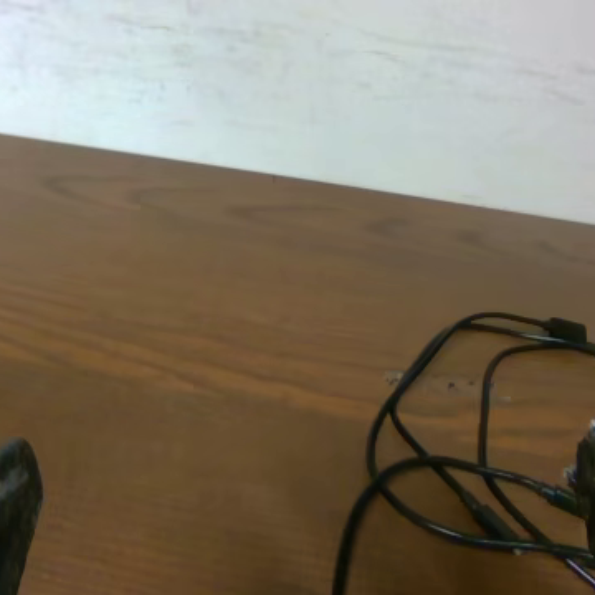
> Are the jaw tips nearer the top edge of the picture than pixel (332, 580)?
Yes.
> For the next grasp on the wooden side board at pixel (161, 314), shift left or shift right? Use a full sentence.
Measured against the claw, the wooden side board at pixel (161, 314) lies left.
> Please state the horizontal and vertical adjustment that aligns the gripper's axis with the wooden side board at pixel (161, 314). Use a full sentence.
The sideways and vertical offset from the gripper's axis to the wooden side board at pixel (161, 314) is 9.5 centimetres to the left and 9.7 centimetres down.
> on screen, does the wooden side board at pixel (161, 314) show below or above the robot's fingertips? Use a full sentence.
In the photo, the wooden side board at pixel (161, 314) is above the robot's fingertips.
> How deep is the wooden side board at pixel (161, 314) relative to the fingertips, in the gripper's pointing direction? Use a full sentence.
The wooden side board at pixel (161, 314) lies ahead of the gripper tips, along the gripper axis, by 26.3 centimetres.
